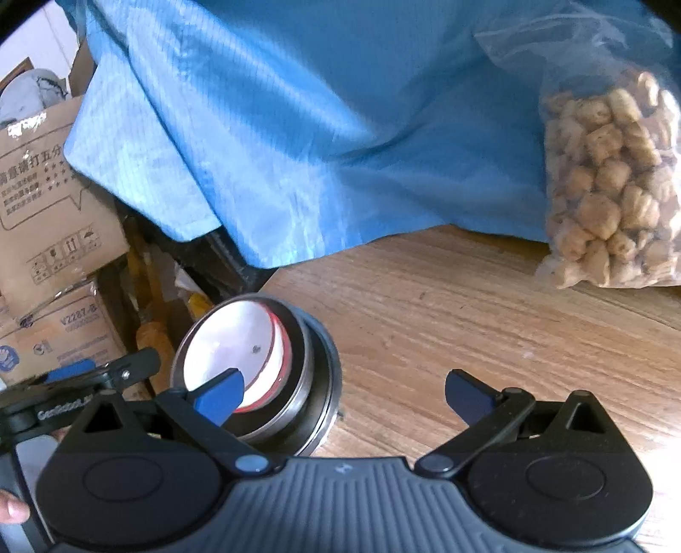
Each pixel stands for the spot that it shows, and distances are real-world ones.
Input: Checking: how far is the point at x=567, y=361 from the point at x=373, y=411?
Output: 16.2 cm or so.
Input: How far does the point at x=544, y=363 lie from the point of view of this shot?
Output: It's about 20.8 cm away.
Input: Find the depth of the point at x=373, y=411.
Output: The depth is 23.1 cm.
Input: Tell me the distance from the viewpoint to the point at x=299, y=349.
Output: Somewhere near 21.3 cm.
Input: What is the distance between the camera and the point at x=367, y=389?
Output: Roughly 24.4 cm.
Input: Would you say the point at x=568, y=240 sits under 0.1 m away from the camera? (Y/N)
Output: N.
